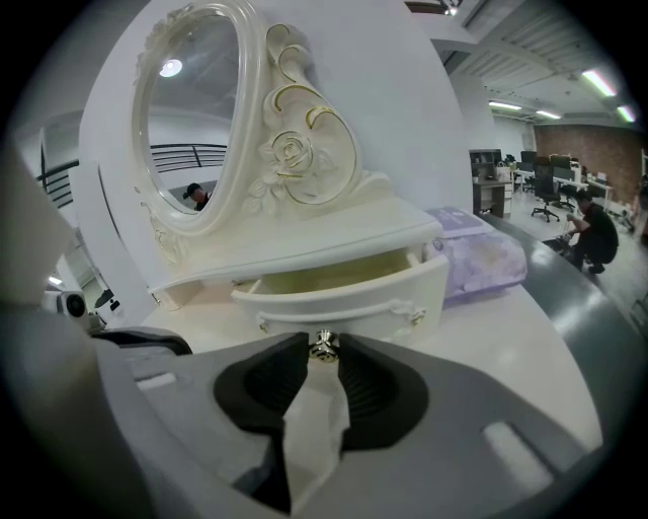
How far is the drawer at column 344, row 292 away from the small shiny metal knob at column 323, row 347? 4.4 cm
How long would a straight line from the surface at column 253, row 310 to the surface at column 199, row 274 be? 15.0 cm
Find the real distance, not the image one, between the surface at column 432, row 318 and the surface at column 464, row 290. 4.0 cm
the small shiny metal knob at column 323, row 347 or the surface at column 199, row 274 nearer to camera The small shiny metal knob at column 323, row 347
